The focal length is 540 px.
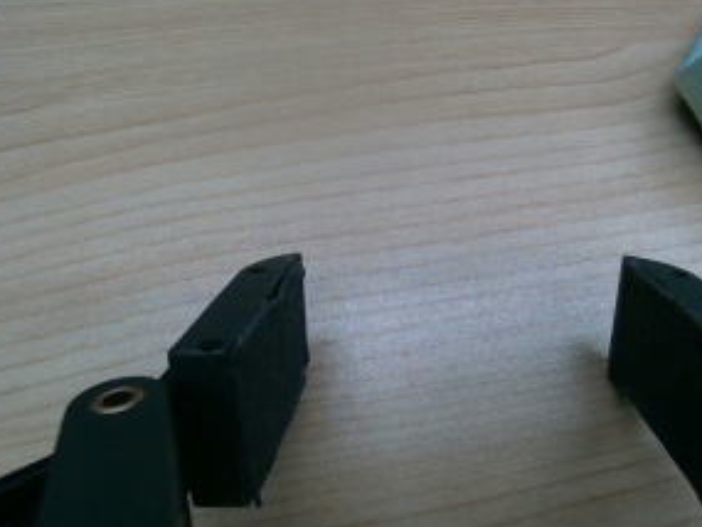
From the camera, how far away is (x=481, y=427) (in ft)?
0.447

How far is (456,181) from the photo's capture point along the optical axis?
175mm

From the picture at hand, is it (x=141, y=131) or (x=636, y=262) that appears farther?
(x=141, y=131)

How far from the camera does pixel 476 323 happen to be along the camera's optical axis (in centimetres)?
15.0

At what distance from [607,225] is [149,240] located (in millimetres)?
143

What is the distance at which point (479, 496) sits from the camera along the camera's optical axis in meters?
0.128

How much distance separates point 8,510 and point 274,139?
5.50 inches

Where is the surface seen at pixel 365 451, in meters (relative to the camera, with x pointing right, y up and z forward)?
(0.004, -0.048, 0.136)

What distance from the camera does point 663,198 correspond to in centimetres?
16.7

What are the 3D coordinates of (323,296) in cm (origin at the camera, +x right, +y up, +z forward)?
(-0.7, -1.0, 15.7)

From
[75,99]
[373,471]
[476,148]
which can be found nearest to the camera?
[373,471]

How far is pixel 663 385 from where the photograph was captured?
0.082 metres

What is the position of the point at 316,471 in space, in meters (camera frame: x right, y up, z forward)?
(-0.008, -0.052, 0.134)

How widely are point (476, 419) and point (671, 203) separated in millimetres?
99

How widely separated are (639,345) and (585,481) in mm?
55

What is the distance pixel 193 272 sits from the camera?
0.163 m

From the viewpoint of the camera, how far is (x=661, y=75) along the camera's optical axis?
0.635 ft

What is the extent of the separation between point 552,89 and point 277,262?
14.0 cm

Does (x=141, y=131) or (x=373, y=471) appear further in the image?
(x=141, y=131)

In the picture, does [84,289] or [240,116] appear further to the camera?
[240,116]

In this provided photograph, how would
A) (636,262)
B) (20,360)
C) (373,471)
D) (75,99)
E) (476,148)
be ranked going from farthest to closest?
(75,99) → (476,148) → (20,360) → (373,471) → (636,262)

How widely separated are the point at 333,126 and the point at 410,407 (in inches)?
3.99

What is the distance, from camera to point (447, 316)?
5.98 inches
